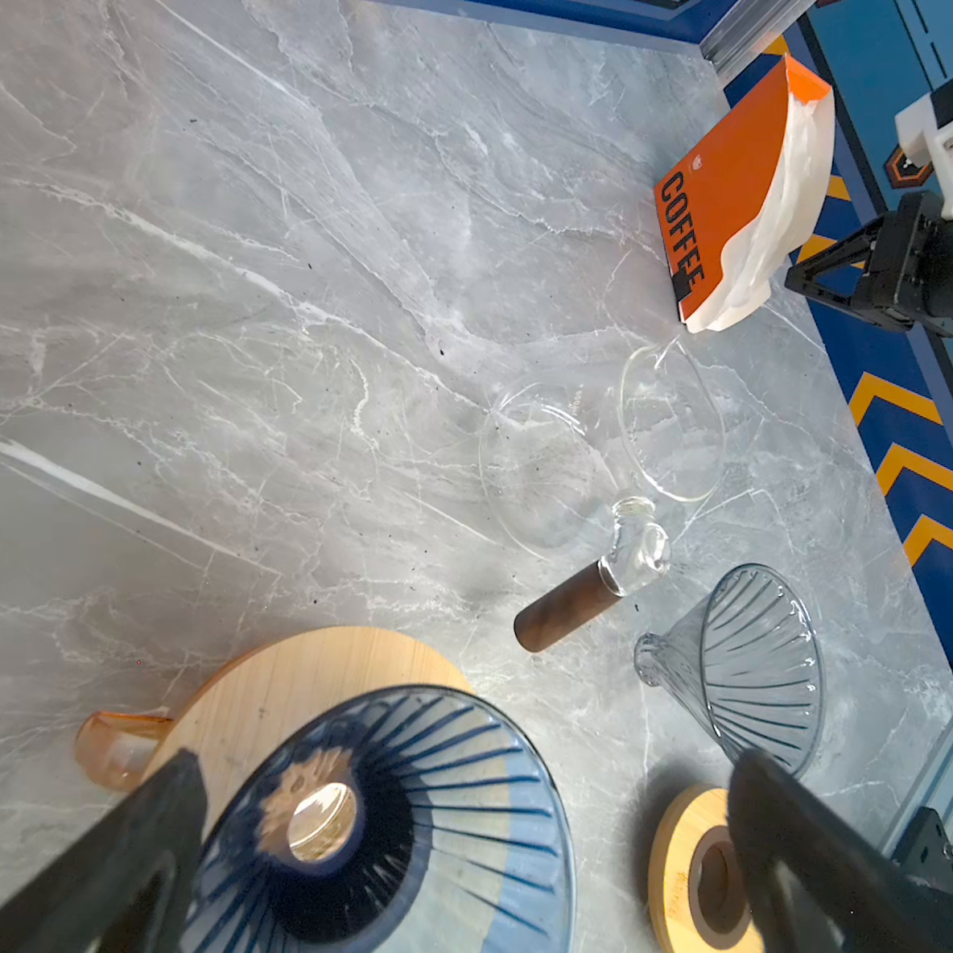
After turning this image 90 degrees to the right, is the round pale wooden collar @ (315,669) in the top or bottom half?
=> Top
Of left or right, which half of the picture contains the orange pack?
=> Right
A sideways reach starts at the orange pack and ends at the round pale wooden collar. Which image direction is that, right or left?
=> Left
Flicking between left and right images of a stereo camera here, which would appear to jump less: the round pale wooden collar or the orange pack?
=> The orange pack
